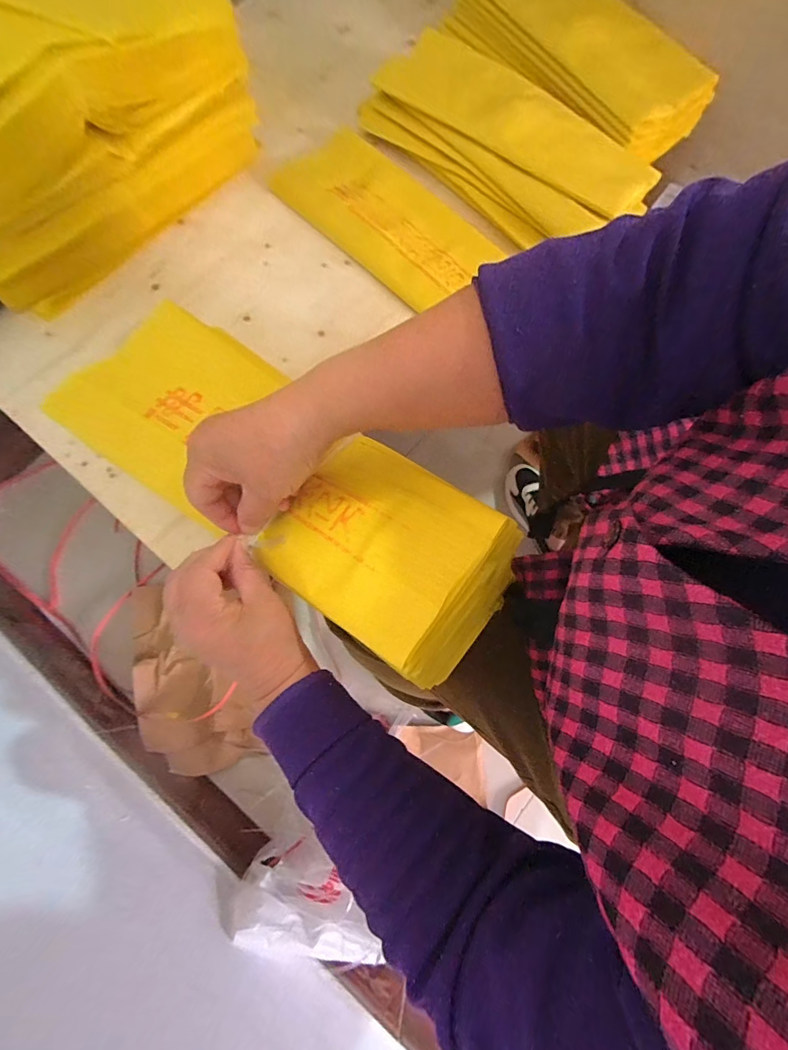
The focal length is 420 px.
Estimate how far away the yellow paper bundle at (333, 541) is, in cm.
32.0
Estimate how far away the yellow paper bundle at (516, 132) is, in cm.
52.0
